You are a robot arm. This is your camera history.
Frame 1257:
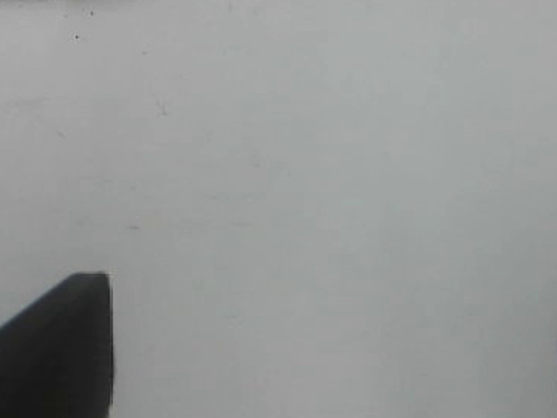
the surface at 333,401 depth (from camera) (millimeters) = 364
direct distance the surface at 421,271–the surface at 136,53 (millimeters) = 232
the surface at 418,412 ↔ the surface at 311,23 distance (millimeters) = 264
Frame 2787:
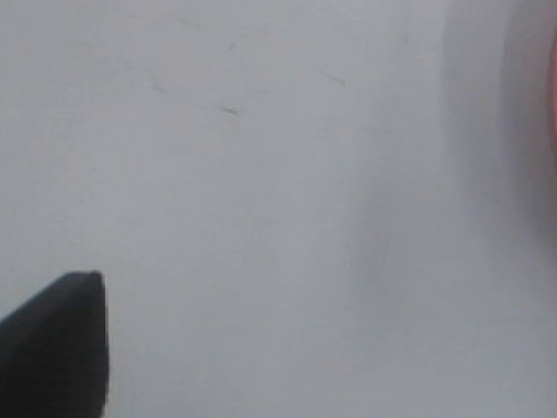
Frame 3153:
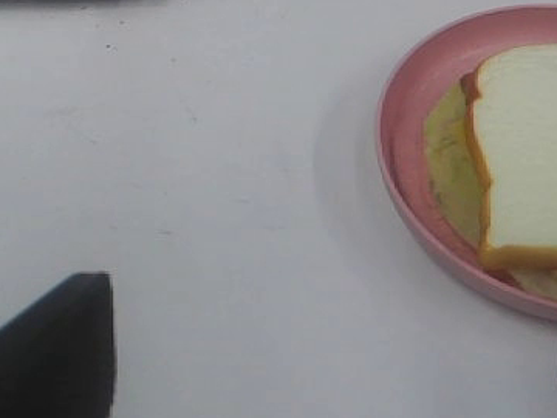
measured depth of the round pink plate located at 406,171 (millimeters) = 423
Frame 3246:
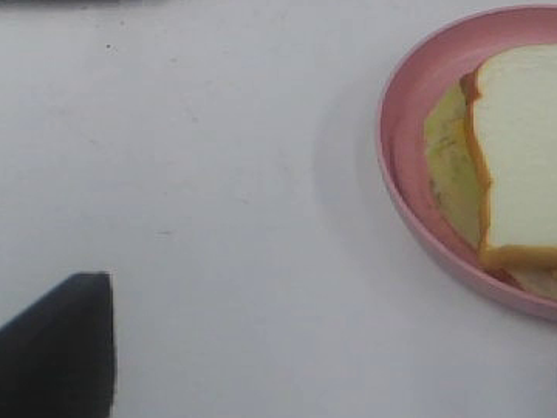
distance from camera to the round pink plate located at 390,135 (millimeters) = 432
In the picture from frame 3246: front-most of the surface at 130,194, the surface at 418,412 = surface at 418,412
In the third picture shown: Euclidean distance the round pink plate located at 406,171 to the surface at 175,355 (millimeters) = 154
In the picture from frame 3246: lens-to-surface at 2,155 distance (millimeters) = 469
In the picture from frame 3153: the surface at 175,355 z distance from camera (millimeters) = 388
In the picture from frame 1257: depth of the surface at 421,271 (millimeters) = 399
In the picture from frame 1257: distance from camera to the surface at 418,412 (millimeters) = 359
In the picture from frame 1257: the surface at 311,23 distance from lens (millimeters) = 507
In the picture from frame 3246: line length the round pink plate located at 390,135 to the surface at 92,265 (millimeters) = 175
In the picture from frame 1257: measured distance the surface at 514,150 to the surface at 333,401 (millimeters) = 181
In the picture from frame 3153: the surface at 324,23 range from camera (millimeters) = 513
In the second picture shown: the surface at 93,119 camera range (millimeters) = 308
